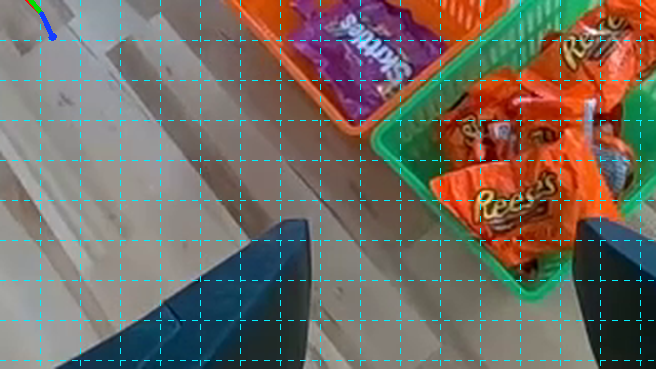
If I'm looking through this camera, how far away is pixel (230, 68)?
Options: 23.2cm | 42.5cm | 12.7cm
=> 42.5cm
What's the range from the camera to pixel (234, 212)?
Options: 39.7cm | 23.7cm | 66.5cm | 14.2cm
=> 39.7cm
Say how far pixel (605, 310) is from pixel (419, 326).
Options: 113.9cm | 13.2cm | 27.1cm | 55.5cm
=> 27.1cm
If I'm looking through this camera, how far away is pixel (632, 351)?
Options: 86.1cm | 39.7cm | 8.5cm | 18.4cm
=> 8.5cm
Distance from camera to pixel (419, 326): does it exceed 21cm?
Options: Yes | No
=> Yes
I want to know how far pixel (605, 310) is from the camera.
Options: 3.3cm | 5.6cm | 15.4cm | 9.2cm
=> 9.2cm
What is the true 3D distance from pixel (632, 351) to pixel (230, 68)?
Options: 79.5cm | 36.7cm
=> 36.7cm
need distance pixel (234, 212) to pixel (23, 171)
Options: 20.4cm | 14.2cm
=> 14.2cm
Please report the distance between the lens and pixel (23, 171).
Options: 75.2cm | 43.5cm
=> 43.5cm
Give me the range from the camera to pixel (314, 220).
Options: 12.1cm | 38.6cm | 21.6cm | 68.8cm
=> 38.6cm
